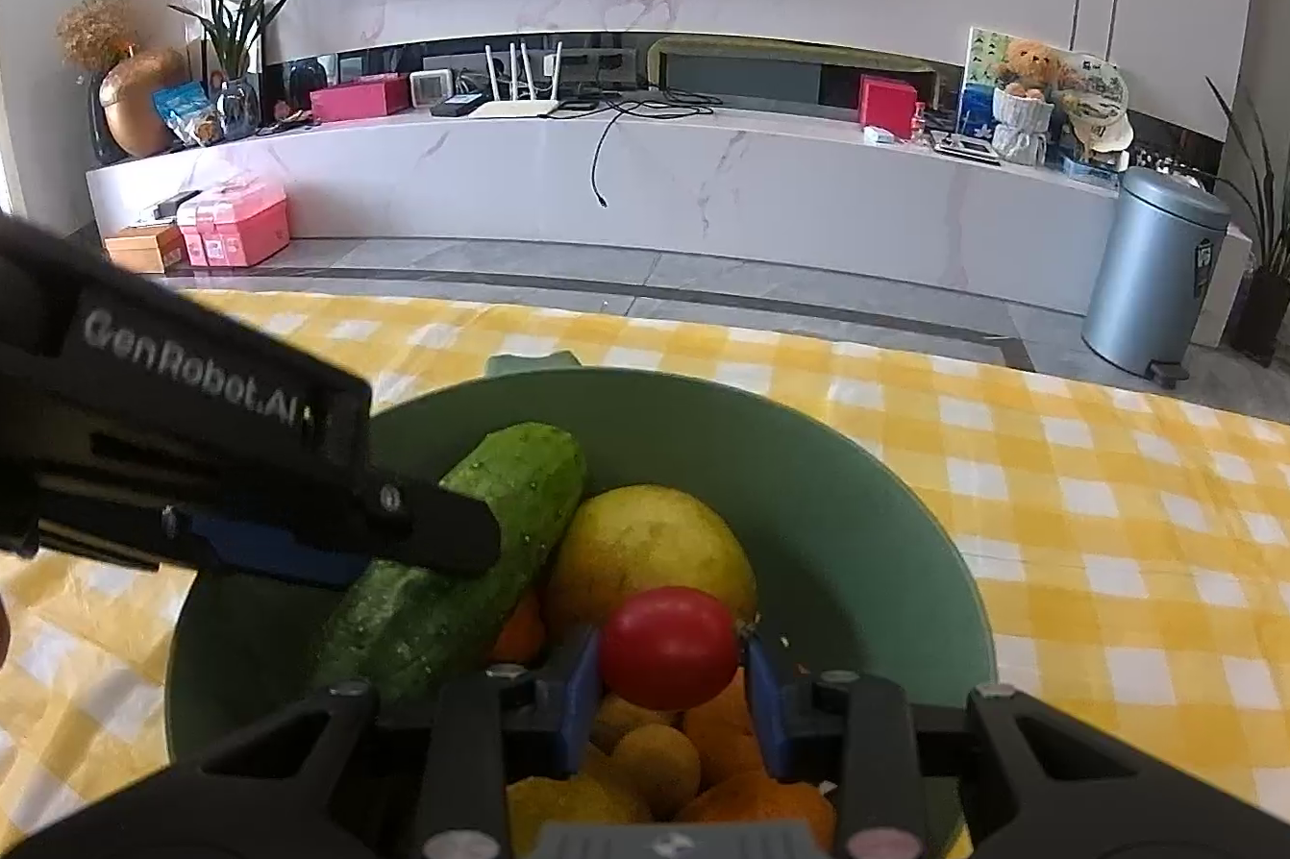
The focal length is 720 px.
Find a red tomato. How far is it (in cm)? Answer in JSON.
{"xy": [669, 646], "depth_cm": 13.5}
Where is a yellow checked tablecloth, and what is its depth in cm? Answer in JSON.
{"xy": [1167, 545], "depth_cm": 29.2}
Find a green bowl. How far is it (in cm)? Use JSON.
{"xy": [840, 497], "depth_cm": 21.2}
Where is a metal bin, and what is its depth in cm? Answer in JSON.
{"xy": [1153, 271], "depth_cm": 116.0}
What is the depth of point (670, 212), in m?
1.545
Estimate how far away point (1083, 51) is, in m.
1.312
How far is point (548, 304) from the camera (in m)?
1.398
